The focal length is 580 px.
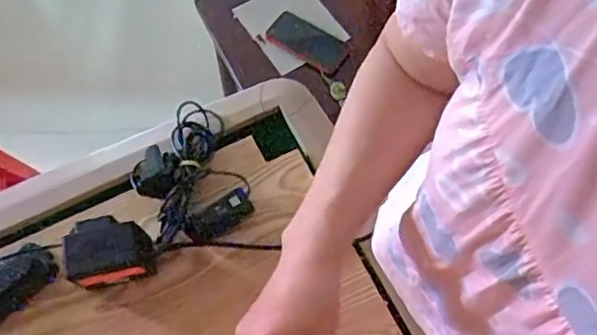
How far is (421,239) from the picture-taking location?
44.0cm

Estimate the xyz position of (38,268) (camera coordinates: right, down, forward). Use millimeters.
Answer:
(-278, 108, 625)

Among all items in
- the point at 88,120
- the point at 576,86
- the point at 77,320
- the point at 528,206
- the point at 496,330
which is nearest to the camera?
the point at 576,86

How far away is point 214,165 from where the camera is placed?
0.678 m

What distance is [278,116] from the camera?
72.5cm

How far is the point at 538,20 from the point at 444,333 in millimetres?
296

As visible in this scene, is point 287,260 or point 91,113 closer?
point 287,260

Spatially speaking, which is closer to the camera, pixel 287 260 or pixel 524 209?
pixel 524 209

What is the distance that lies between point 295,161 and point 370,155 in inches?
9.71

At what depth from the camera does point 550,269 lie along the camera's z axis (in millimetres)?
322

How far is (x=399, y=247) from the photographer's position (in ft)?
1.678

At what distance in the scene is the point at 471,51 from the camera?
13.17 inches

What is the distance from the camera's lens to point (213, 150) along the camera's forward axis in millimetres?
692

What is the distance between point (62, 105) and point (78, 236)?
1.185 m

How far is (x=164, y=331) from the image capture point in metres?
0.616

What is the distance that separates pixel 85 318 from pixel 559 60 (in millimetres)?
533

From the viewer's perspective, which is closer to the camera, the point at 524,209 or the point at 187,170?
the point at 524,209

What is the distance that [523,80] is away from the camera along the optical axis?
0.303 meters

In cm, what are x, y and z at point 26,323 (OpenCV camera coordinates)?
(-28.8, 16.6, 62.0)

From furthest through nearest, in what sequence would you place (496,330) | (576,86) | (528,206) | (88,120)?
(88,120) → (496,330) → (528,206) → (576,86)

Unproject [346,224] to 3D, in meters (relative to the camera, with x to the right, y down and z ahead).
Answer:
(0.037, 0.043, 0.440)

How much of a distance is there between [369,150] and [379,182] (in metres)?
0.027

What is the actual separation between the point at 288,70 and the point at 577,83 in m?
0.901
